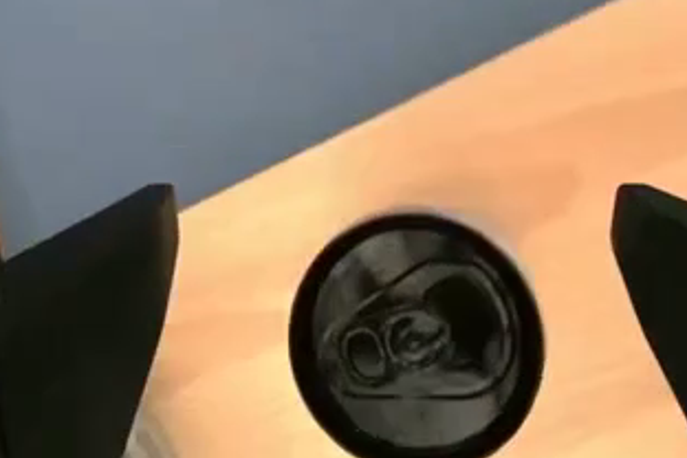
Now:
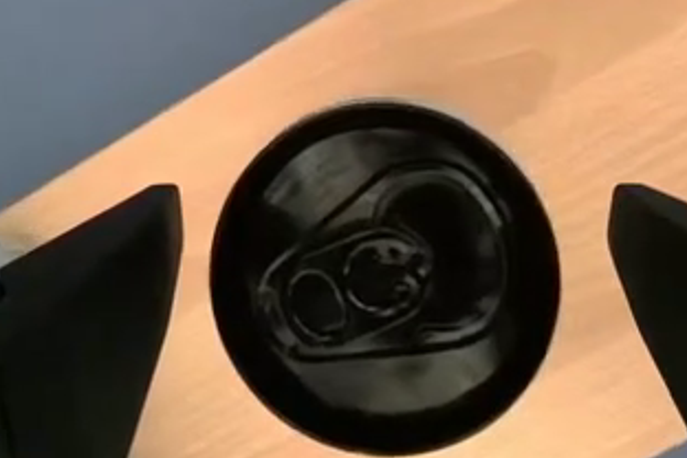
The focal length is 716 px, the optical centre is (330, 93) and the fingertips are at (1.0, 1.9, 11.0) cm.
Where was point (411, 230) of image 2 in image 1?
[438, 309]
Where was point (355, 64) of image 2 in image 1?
[402, 162]
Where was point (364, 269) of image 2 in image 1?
[401, 333]
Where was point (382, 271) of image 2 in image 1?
[414, 337]
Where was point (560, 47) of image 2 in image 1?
[583, 161]
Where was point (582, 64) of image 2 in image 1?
[602, 178]
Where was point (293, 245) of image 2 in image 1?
[353, 309]
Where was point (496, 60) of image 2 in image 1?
[526, 167]
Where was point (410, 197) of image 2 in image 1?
[441, 284]
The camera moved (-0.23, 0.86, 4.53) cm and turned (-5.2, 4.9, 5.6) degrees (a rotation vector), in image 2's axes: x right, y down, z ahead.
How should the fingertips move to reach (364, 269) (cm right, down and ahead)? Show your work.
Match in image 1: (401, 333)
Lens distortion: small, but the shift is too small to rely on once the turn is undone
Depth by eye ≈ 11.9 cm
Right of the camera = (x - centre x) * depth / focal length = (364 - 330) * 11.9 / 716 = 0.6 cm
Down from the camera = (y - centre y) * depth / focal length = (269 - 93) * 11.9 / 716 = 2.9 cm
From the fingertips = (right, down, depth) - fingertips = (0.6, 2.9, 11.9) - (1.0, 1.9, 11.0) = (-0.4, 1.0, 0.9) cm
Between the fingers? maybe
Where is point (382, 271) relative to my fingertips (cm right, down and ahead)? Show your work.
Match in image 1: (414, 337)
Lens distortion: small, but the shift is too small to rely on once the turn is undone
Depth by eye ≈ 11.9 cm
Right of the camera = (x - centre x) * depth / focal length = (382 - 330) * 11.9 / 716 = 0.9 cm
Down from the camera = (y - centre y) * depth / focal length = (271 - 93) * 11.9 / 716 = 3.0 cm
From the fingertips = (right, down, depth) - fingertips = (0.9, 3.0, 11.9) - (1.0, 1.9, 11.0) = (-0.1, 1.1, 0.9) cm
Between the fingers? maybe
